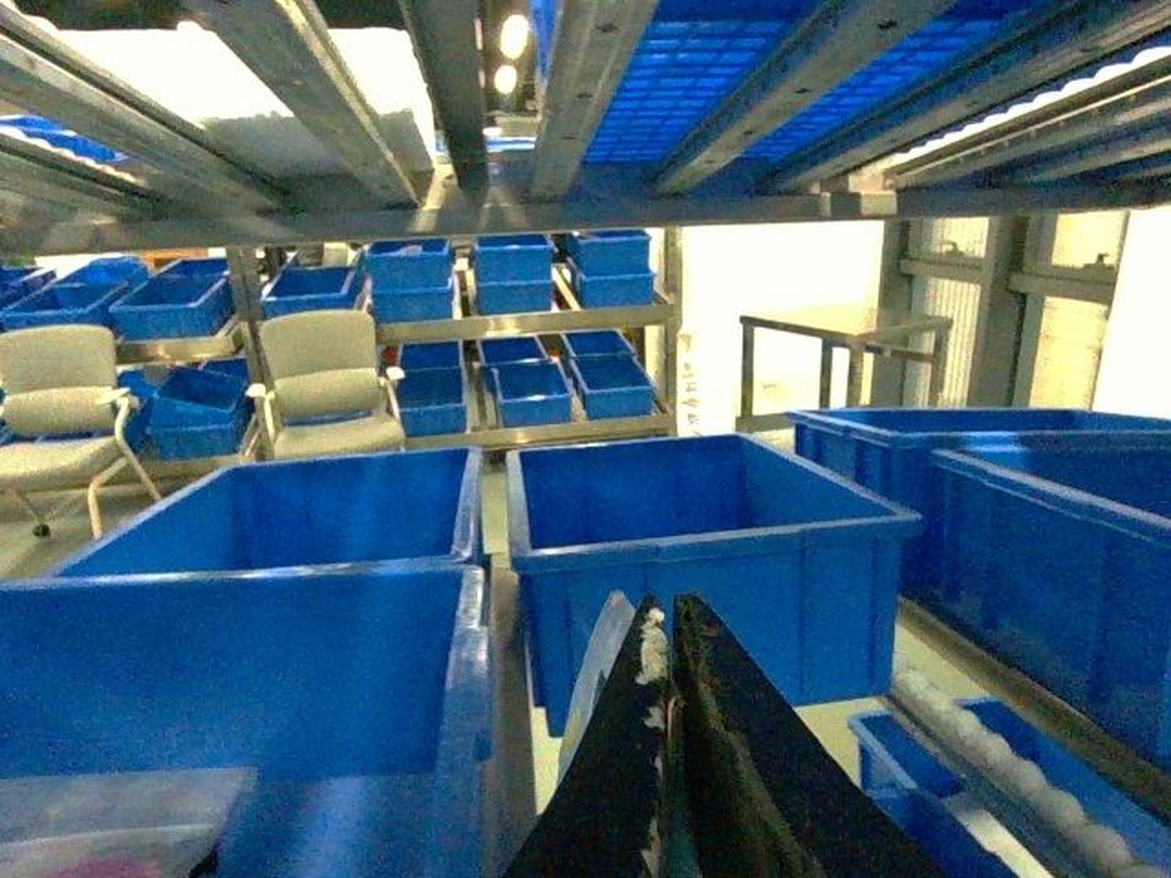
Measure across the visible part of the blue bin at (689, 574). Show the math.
Actual span ≈ 33.2 cm
Endpoints: (521, 595), (899, 548)
Apparent span = √((899 − 521)² + (595 − 548)²) = 381 px
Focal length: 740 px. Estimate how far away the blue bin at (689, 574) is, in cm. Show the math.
Depth = focal length × actual span / apparent span = 740 × 33.2 / 381 = 64.5 cm
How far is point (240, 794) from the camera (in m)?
0.54
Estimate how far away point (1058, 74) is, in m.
0.47
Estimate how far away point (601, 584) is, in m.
0.59
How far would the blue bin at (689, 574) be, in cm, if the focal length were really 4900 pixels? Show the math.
Depth = focal length × actual span / apparent span = 4900 × 33.2 / 381 = 427.0 cm
